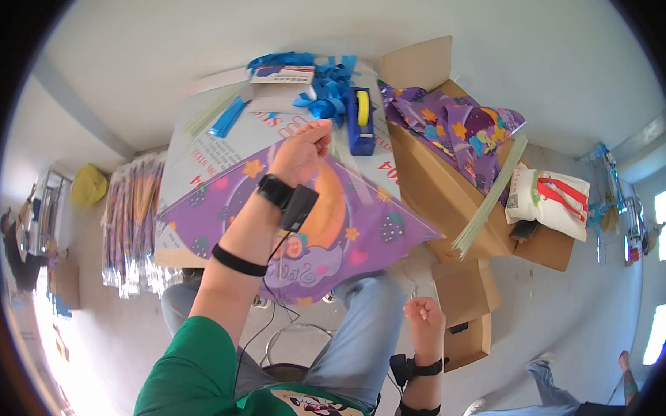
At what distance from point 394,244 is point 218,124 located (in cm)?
68.7

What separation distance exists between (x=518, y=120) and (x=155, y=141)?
1570 millimetres

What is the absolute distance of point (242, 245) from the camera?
0.31 m

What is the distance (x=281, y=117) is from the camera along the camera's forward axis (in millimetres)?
680

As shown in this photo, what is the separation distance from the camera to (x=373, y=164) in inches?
25.59

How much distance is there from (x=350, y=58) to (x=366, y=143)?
0.45m

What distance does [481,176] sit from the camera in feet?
2.00

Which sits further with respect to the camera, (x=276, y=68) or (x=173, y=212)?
(x=276, y=68)

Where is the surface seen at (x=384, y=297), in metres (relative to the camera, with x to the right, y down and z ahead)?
(0.121, 0.210, 0.493)

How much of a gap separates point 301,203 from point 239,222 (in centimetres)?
10.0

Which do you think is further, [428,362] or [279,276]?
[279,276]

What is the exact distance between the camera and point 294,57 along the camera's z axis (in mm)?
714

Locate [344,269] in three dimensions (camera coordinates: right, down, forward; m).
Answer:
(0.029, 0.160, 0.571)

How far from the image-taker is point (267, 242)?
32.7cm

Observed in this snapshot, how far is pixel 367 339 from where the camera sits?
443 millimetres

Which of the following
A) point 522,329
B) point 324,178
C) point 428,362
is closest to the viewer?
point 428,362

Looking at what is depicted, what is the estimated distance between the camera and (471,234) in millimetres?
537

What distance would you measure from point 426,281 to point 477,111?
0.79m

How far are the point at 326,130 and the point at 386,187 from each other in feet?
1.06

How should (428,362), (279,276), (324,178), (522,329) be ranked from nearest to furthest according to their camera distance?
(428,362) → (279,276) → (324,178) → (522,329)

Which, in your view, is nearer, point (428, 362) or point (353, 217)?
point (428, 362)

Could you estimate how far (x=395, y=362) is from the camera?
1.071 feet

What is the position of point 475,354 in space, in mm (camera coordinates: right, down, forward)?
(769, 792, 843)
